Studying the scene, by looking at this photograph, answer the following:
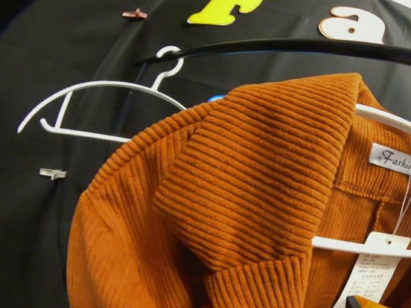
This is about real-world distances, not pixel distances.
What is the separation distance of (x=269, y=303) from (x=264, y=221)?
44mm

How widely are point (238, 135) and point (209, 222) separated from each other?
0.142 ft

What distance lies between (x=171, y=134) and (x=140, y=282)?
0.098 m

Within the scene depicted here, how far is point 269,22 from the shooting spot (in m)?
0.681

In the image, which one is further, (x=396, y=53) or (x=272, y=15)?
(x=272, y=15)

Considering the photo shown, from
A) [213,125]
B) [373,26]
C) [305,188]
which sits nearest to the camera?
[305,188]

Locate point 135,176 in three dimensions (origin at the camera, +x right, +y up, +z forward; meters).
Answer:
(-0.038, -0.011, 0.123)

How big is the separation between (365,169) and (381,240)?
6.1cm

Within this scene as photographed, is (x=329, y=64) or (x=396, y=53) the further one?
(x=329, y=64)

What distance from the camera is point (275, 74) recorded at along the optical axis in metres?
0.637

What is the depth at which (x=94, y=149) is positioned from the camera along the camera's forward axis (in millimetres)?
837

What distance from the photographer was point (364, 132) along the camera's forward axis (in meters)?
0.120

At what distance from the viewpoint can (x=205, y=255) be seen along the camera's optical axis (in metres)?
0.094

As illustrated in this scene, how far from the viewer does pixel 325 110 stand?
9.0 centimetres

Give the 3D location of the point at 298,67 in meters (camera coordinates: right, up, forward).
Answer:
(0.245, 0.297, 0.620)

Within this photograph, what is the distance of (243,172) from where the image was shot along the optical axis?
0.099 metres

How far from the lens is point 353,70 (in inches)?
22.42

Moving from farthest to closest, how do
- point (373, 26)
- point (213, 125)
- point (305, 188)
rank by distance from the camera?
point (373, 26)
point (213, 125)
point (305, 188)

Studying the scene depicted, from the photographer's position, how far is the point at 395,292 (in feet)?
0.391

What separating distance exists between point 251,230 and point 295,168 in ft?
0.113

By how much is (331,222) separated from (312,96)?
0.088 meters

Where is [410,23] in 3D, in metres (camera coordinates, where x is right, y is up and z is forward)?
(0.658, 0.622, 0.521)

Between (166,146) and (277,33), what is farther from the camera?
(277,33)
